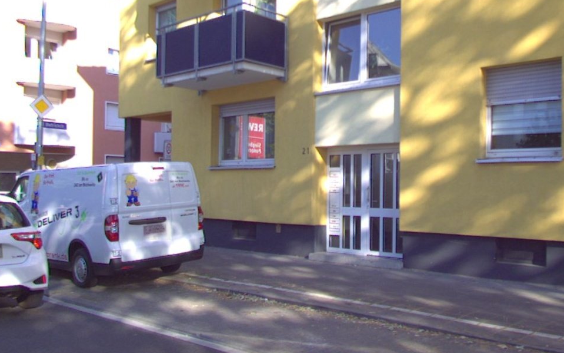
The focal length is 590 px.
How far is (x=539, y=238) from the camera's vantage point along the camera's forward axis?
851cm

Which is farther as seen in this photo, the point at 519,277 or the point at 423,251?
the point at 423,251

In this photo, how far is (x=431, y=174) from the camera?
9622 mm

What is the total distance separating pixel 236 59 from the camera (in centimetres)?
1122

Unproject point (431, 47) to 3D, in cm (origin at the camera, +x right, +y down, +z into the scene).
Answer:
(249, -208, 962)

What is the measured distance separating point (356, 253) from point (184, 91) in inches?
239

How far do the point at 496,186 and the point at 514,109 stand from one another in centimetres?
124

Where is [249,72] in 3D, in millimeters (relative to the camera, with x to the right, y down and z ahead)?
(-643, -1988, 11637)

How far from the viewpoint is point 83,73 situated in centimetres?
2945

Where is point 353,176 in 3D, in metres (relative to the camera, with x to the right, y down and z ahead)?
(1.39, 0.00, 11.31)

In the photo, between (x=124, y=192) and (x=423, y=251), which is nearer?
(x=124, y=192)

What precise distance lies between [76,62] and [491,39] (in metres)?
24.5

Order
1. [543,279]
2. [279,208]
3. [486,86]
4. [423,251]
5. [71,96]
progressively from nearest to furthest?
[543,279] → [486,86] → [423,251] → [279,208] → [71,96]

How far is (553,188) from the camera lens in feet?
26.9

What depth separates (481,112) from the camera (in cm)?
904

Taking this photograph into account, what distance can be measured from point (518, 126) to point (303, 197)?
437cm

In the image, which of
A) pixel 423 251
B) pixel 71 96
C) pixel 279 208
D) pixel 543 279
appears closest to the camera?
pixel 543 279

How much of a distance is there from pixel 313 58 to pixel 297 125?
1321mm

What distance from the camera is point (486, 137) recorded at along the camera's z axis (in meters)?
9.13

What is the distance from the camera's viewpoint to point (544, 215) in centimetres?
826

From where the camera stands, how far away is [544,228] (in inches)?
326

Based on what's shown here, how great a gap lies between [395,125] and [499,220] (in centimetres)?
246

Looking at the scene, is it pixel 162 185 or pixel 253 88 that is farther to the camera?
pixel 253 88
